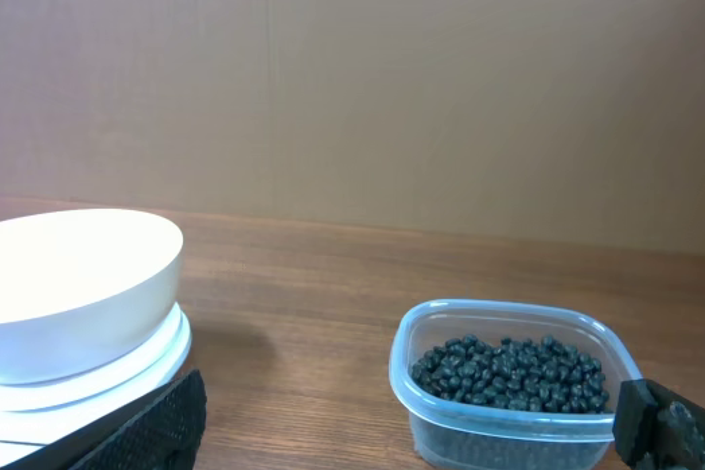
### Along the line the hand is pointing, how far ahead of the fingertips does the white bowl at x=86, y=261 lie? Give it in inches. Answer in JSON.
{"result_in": 10.2}

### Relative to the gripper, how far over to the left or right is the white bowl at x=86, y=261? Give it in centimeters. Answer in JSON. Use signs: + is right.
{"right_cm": -29.0}

